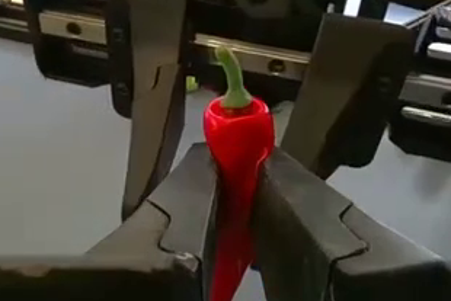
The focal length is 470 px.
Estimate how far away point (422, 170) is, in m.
0.49
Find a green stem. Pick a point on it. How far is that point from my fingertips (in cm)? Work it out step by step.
Where the fingertips would meet: at (234, 170), depth ≈ 11.0 cm
Green stem: at (236, 99), depth ≈ 9.9 cm
Ahead = object depth − fingertip depth = 9.9 − 11.0 = -1.1 cm
Right of the fingertips ≈ -0.1 cm
Down from the fingertips ≈ -1.7 cm
Total distance = √(ahead² + right² + down²) = √((-1.1)² + (-0.1)² + (-1.7)²) = 2.0 cm
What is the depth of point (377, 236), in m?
0.06
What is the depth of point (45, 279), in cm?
3.5
